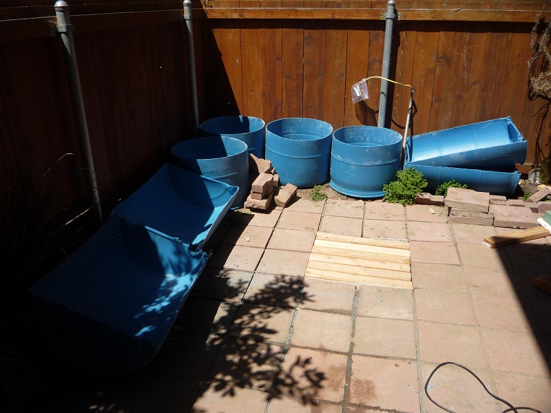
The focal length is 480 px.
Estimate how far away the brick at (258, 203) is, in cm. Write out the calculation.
Edges: (245, 201), (272, 202)
Real span ≈ 21.6 cm
Apparent span = sqrt((272 - 245)^2 + (202 - 201)^2) = 27 px
Distance = focal length * real span / apparent span = 480 * 21.6 / 27 = 384.0 cm
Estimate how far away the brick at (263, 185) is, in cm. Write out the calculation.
Edges: (263, 173), (263, 196)
Real span ≈ 18.8 cm
Apparent span = 196 - 173 = 23 px
Distance = focal length * real span / apparent span = 480 * 18.8 / 23 = 392.3 cm
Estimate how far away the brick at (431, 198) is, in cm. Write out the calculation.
Edges: (415, 198), (444, 200)
Real span ≈ 23.0 cm
Apparent span = sqrt((444 - 415)^2 + (200 - 198)^2) = 29 px
Distance = focal length * real span / apparent span = 480 * 23.0 / 29 = 380.7 cm
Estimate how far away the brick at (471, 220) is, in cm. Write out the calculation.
Edges: (450, 219), (493, 221)
Real span ≈ 32.6 cm
Apparent span = sqrt((493 - 450)^2 + (221 - 219)^2) = 43 px
Distance = focal length * real span / apparent span = 480 * 32.6 / 43 = 363.9 cm
